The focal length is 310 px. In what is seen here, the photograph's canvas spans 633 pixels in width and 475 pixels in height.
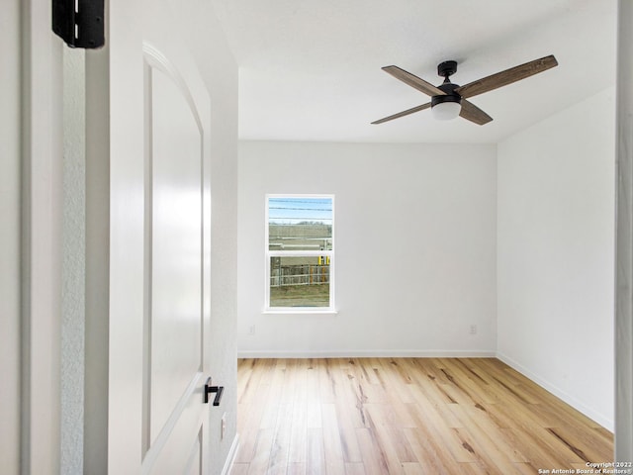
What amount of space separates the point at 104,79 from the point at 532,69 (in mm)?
1855

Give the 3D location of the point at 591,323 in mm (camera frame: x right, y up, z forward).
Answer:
(2227, -692, 2535)

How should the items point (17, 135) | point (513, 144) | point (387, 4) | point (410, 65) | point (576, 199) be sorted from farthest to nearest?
point (513, 144) → point (576, 199) → point (410, 65) → point (387, 4) → point (17, 135)

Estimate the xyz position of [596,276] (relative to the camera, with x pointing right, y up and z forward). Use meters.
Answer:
(2.23, -0.31, 2.50)

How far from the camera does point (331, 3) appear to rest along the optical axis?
1.54 m

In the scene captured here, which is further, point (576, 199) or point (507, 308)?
point (507, 308)

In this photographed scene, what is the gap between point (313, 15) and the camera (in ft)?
5.35

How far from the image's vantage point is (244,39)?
6.03 ft

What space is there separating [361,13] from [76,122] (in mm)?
1611

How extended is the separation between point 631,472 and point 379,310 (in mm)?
3356

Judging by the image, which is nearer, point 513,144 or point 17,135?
point 17,135

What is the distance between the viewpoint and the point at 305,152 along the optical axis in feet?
12.7

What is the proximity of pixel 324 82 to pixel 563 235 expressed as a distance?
2513 mm

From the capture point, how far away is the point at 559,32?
175 cm

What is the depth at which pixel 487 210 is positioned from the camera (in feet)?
12.8

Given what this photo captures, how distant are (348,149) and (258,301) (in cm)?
217

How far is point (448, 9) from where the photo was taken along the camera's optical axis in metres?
1.58

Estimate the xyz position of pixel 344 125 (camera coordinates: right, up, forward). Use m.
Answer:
(0.30, 1.18, 3.29)

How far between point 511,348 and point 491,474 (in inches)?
80.8

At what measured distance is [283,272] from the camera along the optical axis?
13.0 feet

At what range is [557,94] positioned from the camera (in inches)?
100

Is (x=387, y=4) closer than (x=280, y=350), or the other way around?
(x=387, y=4)

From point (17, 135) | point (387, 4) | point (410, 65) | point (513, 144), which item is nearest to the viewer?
point (17, 135)
